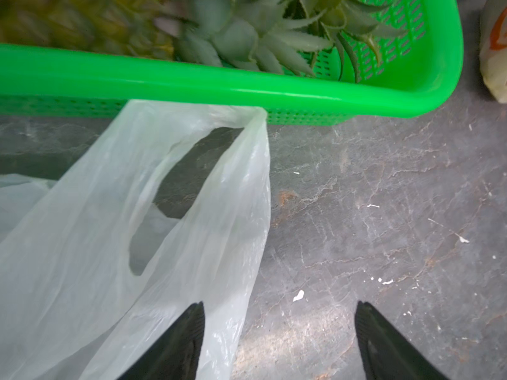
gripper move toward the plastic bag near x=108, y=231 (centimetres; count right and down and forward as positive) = -9.6, -1.6, 3.4
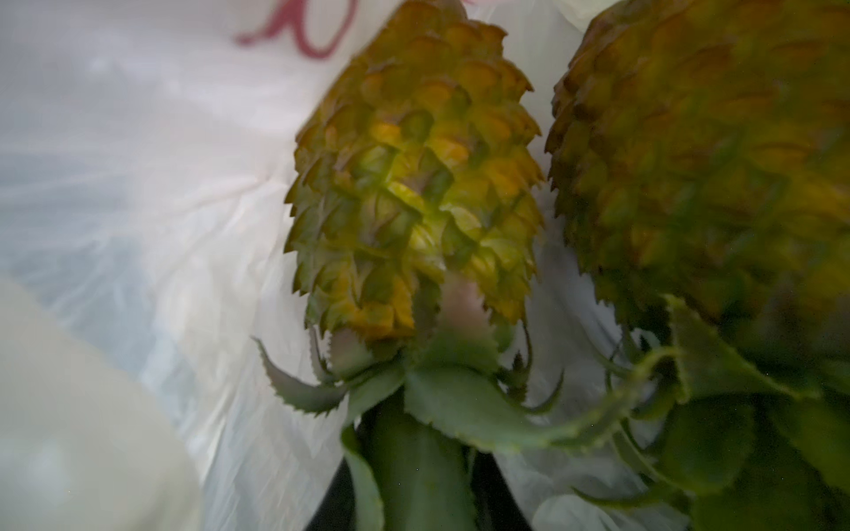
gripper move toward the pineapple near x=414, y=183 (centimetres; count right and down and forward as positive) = -0.1, -7.2, 0.9
